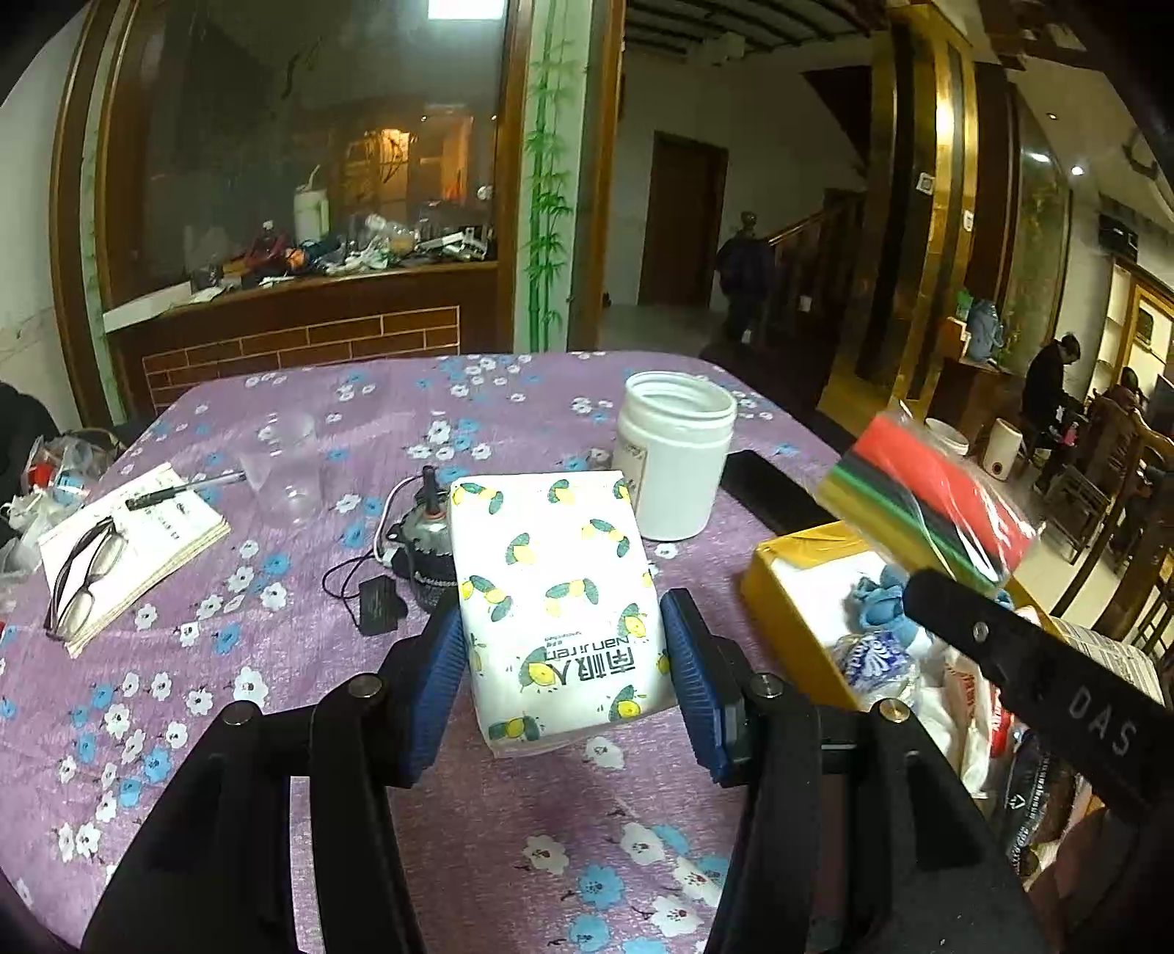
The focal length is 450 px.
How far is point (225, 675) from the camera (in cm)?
17.6
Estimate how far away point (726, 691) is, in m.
0.072
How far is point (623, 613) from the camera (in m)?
0.106
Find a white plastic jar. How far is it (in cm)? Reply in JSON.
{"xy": [676, 456], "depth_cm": 27.1}
